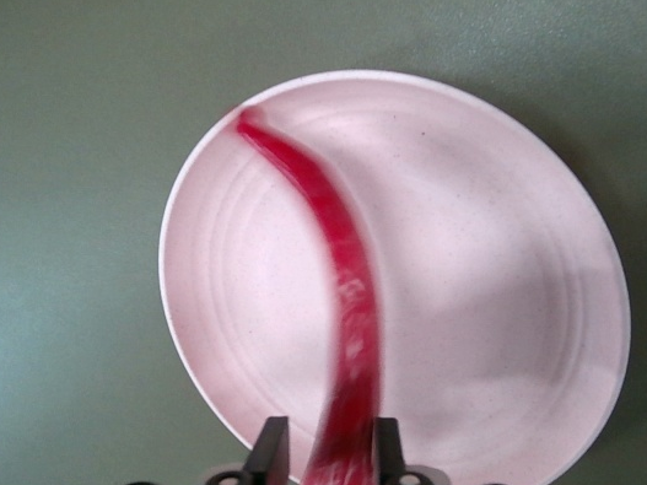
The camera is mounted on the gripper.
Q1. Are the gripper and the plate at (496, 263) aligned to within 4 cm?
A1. no

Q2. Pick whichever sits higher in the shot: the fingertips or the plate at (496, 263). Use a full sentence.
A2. The plate at (496, 263) is higher in the shot.

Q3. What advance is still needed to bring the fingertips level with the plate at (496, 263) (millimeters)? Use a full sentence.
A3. Along the gripper's pointing direction, the plate at (496, 263) lies ahead of the fingertips by 21 mm.

